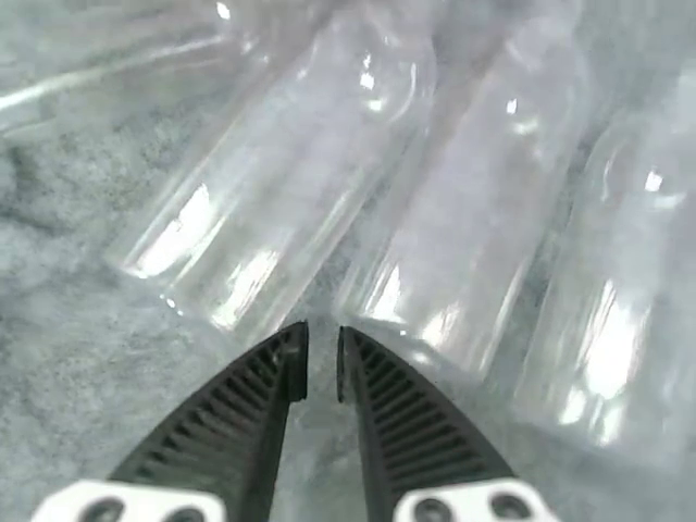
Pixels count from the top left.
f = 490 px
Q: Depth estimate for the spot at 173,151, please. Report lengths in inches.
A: 6.2 in
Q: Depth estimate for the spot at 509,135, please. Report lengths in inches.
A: 6.6 in
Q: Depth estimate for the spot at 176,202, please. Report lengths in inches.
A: 6.1 in
